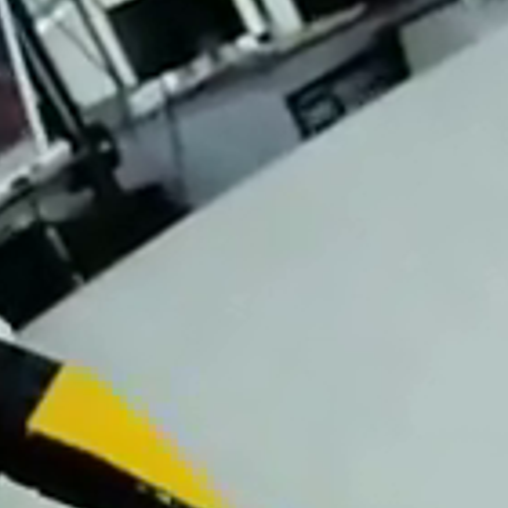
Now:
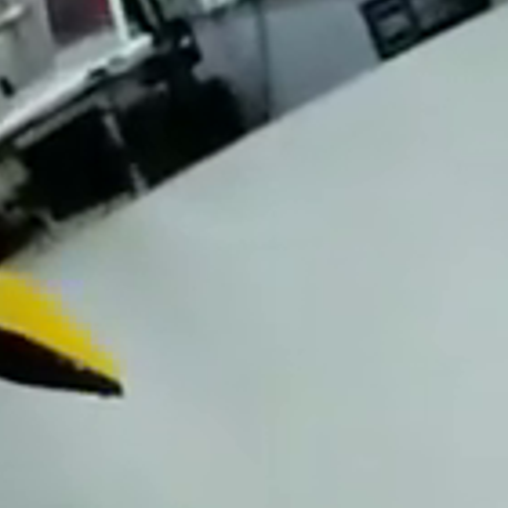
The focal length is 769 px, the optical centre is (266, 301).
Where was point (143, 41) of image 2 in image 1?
[61, 149]
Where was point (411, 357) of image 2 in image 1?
[303, 411]
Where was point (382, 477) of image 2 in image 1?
out of view
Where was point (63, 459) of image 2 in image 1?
out of view
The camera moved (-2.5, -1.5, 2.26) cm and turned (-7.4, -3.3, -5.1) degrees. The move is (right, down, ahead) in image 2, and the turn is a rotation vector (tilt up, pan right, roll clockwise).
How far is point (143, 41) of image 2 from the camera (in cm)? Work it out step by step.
Match in image 1: (61, 149)
Lens distortion: too large to triangulate
Estimated depth ~ 70.3 cm
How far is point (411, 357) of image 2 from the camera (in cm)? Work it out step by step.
Match in image 1: (303, 411)
Lens distortion: small
Without the rotation = (303, 411) rotated by (7.4, 3.3, 5.1) degrees = (341, 316)
Parallax in x = 341 - 411 = -70 px
Pixels from centre = 341 - 266 = 75 px
Depth = (focal length * move right - pixels from centre * move ahead) / parallax = (769 * (-2.5) - 75 * 2.26) / (-70) = (-1922.5 - 169.5) / (-70) = -2092 / (-70) = 29.9 cm
